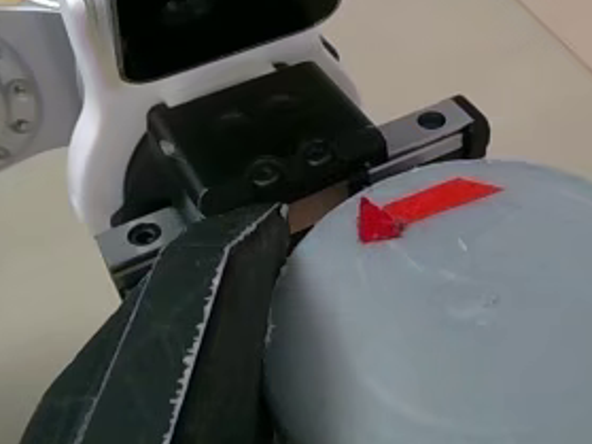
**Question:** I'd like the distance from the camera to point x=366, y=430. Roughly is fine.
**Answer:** 8 cm

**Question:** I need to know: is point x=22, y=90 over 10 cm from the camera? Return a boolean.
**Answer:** True

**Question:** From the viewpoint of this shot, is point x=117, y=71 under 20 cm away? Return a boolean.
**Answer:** True

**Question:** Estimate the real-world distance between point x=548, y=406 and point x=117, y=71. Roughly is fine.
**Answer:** 11 cm

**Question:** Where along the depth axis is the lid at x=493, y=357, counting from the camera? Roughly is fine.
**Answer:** 8 cm

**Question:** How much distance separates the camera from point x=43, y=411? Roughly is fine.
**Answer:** 7 cm

